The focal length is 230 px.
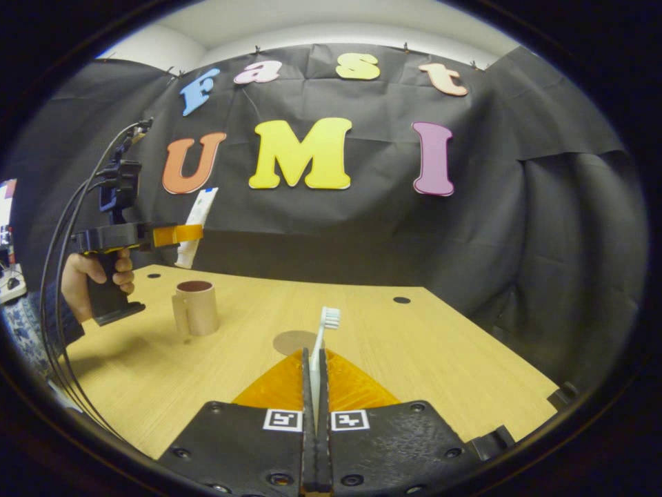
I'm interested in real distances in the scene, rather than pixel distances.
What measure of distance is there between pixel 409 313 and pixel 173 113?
4.765 feet

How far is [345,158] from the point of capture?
2.375ft

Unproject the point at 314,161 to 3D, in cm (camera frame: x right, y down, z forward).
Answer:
(-5.3, -34.7, 73.0)

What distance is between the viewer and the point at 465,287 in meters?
0.79

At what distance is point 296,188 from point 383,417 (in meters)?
0.76

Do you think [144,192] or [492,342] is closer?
[492,342]

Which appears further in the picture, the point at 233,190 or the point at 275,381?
the point at 233,190

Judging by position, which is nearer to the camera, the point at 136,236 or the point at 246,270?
the point at 136,236

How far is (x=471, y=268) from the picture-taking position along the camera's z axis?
2.554 feet

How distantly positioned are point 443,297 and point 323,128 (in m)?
0.87

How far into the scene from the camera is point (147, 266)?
31.00 inches

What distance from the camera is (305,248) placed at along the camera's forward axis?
0.78 meters

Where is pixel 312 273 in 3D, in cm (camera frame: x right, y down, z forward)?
(-6.8, 10.3, 79.7)

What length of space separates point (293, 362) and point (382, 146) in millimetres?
798

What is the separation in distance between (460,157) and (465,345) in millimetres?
754

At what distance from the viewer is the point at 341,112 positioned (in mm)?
706

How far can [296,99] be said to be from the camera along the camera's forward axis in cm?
70.5

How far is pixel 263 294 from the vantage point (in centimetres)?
62.5

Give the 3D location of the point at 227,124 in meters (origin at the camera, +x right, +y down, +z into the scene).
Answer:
(-0.432, -0.608, 0.734)

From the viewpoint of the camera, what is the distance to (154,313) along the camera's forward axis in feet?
1.22

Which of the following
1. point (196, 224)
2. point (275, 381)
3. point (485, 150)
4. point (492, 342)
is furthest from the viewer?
point (485, 150)

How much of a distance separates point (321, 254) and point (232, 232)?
34.2cm

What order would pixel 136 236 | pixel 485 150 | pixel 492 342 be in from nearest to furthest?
pixel 136 236 < pixel 492 342 < pixel 485 150
